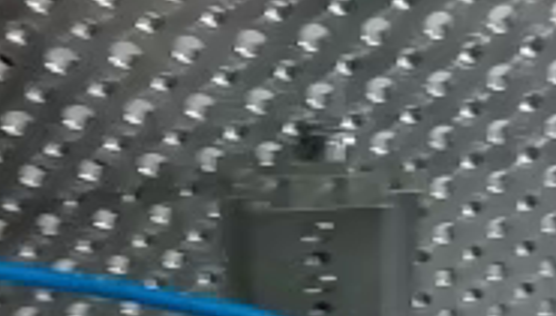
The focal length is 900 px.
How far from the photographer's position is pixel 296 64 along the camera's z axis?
29.4 cm

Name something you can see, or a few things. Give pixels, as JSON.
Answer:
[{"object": "blue cable", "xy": [4, 266]}, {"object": "grey metal holder", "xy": [314, 254]}]

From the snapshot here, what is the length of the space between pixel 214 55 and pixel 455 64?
0.076 metres

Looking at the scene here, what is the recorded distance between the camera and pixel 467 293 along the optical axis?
0.335m

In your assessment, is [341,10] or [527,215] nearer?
[341,10]

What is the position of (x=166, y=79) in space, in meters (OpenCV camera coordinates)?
(-0.035, -0.025, 0.300)

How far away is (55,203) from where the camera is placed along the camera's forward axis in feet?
1.054

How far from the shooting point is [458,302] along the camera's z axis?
33.4cm

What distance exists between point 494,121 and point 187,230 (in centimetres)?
11.4

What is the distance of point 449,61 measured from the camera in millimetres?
290

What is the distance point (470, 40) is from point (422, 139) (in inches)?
1.46

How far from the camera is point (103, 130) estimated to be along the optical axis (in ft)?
1.009

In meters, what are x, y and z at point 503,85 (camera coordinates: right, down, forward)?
(0.074, -0.024, 0.294)

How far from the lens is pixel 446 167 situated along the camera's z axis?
30.8 cm

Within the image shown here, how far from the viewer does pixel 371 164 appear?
30.9cm

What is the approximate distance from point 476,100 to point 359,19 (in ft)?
0.158
